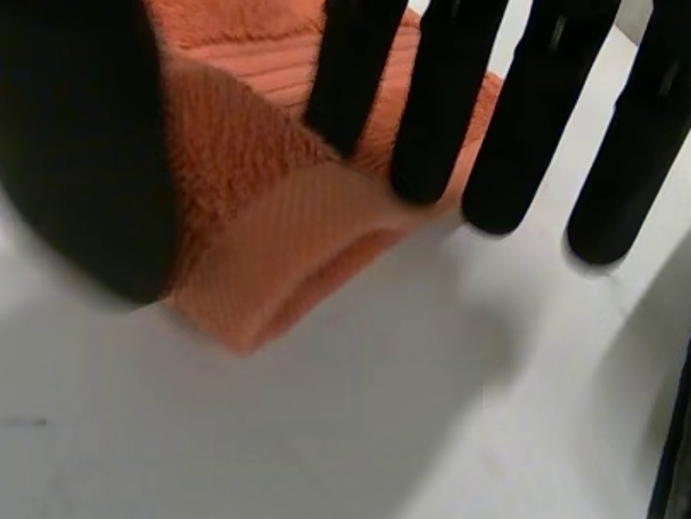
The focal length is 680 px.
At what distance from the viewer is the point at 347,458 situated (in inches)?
5.08

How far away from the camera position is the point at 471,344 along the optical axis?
0.17 m

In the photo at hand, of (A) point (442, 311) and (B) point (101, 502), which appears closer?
(B) point (101, 502)

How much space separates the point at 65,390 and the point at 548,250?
0.549ft

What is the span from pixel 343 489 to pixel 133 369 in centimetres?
4.4

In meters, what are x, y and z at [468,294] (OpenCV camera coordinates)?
(0.034, 0.010, 0.186)

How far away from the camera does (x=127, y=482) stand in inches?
4.12

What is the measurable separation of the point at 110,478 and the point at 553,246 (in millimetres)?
172

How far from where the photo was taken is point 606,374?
19.7 cm

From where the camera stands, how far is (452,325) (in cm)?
17.4

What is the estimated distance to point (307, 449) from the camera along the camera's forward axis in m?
0.13

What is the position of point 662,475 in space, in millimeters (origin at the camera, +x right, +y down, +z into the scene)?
(86, 58, 175)

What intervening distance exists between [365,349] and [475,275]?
0.184ft

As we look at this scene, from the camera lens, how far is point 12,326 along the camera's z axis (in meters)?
0.11

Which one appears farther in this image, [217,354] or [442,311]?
[442,311]

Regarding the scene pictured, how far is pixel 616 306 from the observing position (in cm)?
22.8

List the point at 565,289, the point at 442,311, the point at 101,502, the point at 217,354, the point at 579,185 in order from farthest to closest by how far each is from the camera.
the point at 579,185
the point at 565,289
the point at 442,311
the point at 217,354
the point at 101,502

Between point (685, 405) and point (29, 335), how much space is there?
0.602ft

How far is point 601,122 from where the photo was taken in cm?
35.3

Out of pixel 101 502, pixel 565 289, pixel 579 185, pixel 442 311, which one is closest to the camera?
pixel 101 502

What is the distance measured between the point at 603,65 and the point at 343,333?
0.37m

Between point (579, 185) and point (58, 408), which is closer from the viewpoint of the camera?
point (58, 408)

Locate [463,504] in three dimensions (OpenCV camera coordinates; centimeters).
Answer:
(2.5, 5.1, 13.6)
